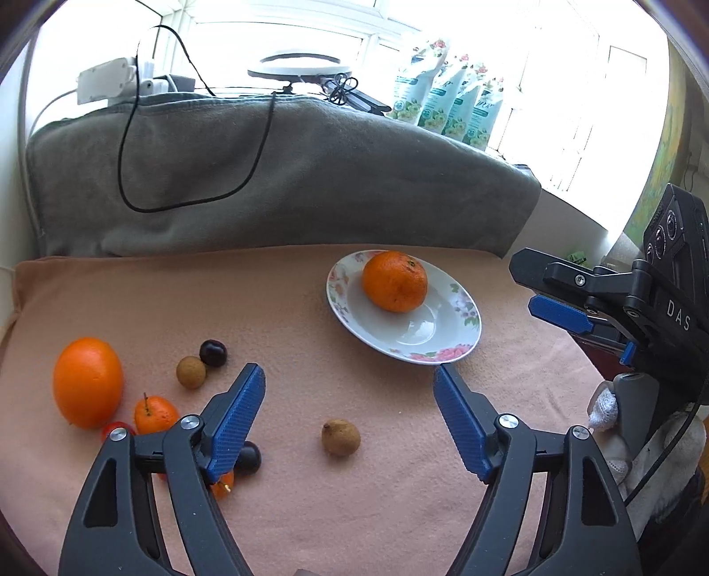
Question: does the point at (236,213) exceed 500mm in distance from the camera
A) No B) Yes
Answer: A

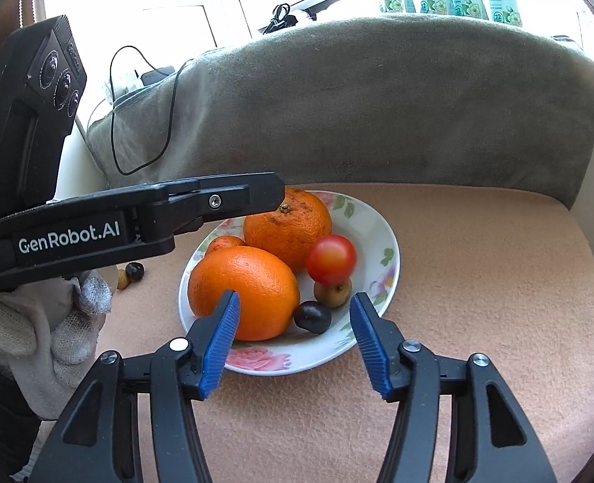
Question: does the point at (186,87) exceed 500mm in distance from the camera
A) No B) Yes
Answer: A

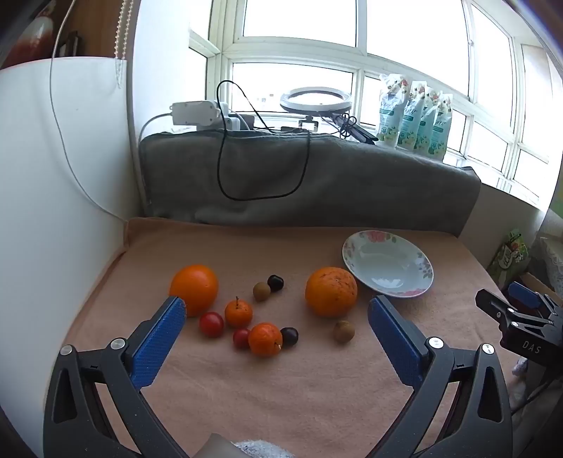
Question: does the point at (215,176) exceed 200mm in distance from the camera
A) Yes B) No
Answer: A

